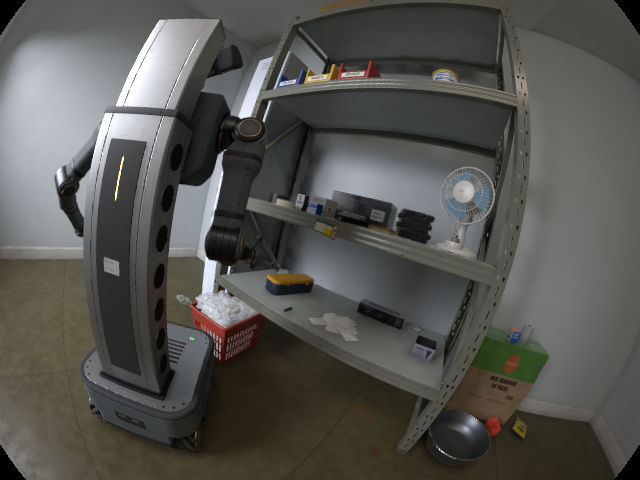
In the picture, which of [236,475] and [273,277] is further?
[273,277]

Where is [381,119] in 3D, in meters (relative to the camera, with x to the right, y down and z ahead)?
(0.308, -0.603, 1.008)

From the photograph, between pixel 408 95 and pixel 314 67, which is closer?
pixel 408 95

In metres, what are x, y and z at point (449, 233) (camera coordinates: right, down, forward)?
(0.700, -0.035, 1.102)

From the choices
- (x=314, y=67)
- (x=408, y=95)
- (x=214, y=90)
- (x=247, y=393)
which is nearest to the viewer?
(x=408, y=95)

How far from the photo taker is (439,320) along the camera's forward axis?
43.72 inches

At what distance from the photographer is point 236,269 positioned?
127.5 cm

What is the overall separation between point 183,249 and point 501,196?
2757mm

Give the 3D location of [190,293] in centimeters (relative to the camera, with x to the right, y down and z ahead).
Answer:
(-97.5, 40.3, 150.2)

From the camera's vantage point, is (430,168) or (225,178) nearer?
(225,178)

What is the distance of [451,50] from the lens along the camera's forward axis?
81.6 cm

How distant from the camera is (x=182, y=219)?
82.17 inches

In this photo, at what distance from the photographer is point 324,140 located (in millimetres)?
1517

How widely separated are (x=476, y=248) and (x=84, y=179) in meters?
2.819

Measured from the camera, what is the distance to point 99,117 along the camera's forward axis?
3.430 ft

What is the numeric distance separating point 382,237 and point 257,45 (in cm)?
277.6

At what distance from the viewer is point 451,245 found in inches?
26.53

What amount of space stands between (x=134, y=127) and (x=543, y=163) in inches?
66.40

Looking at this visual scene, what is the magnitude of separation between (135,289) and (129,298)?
3.0 centimetres

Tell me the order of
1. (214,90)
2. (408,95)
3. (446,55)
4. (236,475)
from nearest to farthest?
(236,475) < (408,95) < (446,55) < (214,90)

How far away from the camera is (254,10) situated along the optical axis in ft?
4.357

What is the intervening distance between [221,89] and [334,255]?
2124 mm

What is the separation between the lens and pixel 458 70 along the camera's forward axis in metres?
1.004
